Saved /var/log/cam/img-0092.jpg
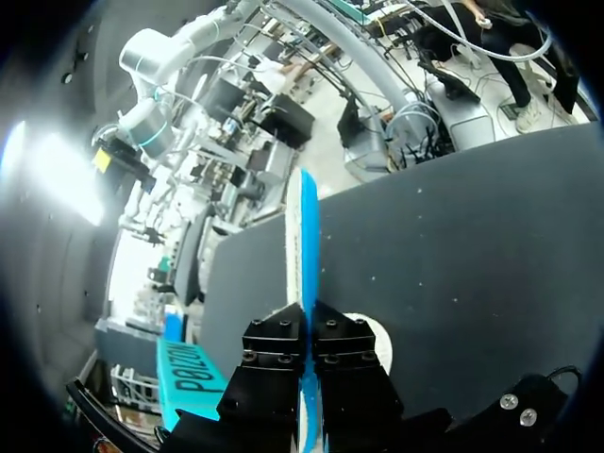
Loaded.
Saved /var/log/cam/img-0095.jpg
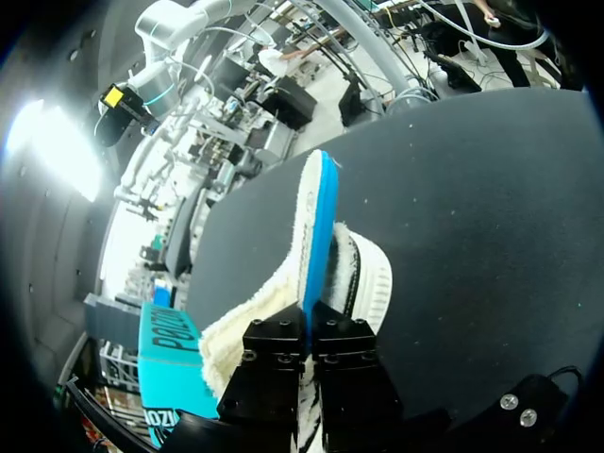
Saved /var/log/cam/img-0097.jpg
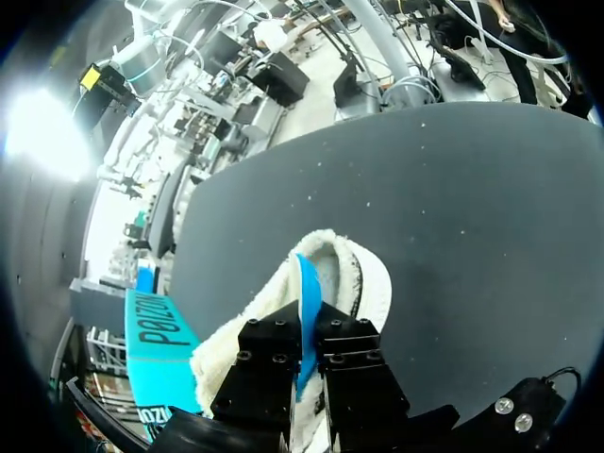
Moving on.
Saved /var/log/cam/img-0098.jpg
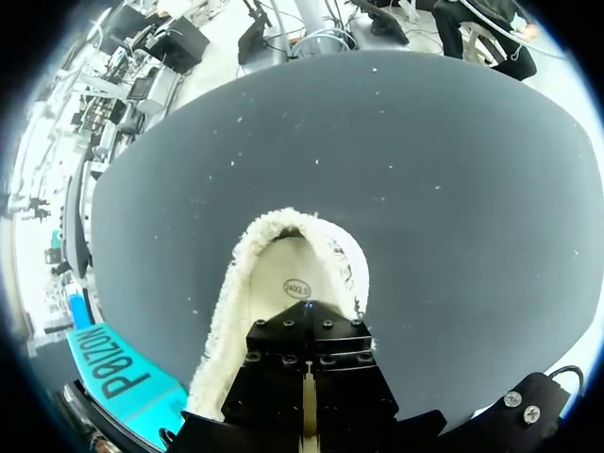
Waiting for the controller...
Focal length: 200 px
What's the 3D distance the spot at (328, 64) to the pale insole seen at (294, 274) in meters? 0.172 meters
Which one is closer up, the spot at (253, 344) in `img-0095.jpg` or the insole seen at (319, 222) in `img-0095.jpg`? the spot at (253, 344) in `img-0095.jpg`
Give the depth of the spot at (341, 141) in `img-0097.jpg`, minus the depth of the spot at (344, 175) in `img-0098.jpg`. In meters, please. 0.089 meters
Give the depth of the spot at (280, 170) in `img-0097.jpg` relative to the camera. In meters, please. 0.276 meters
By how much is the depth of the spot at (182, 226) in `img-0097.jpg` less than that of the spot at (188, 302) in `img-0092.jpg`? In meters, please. 0.447 meters
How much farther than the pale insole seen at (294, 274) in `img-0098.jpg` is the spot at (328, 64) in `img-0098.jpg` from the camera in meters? 0.025 meters
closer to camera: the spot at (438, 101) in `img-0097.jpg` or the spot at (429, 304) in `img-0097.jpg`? the spot at (429, 304) in `img-0097.jpg`
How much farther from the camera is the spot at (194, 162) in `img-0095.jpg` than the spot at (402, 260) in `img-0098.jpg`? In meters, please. 2.866 meters
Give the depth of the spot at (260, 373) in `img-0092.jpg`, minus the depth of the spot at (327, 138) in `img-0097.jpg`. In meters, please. -0.171 meters
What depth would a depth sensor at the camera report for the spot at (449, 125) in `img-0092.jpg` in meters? 0.570 meters
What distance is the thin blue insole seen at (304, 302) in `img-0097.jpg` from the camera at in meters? 0.098 meters
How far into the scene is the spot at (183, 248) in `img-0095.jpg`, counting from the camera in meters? 1.050 meters
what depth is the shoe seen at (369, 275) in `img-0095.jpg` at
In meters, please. 0.130 meters
